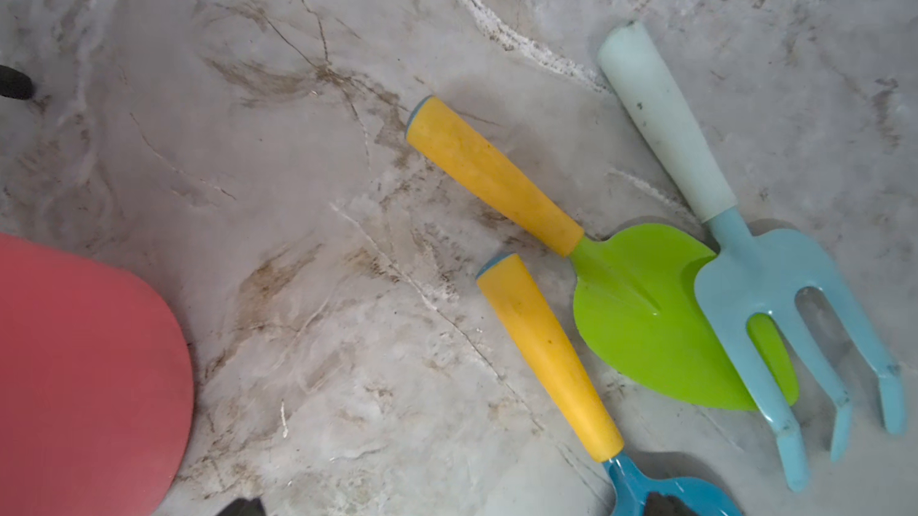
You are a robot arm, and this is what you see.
Question: Which way across the photo must the yellow handle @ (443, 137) be dragged so that it reaches the shovel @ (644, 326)? Answer right or left.
Answer: right

Question: Looking at the picture, is the shovel down or up from the yellow handle? Just say which.
Answer: down

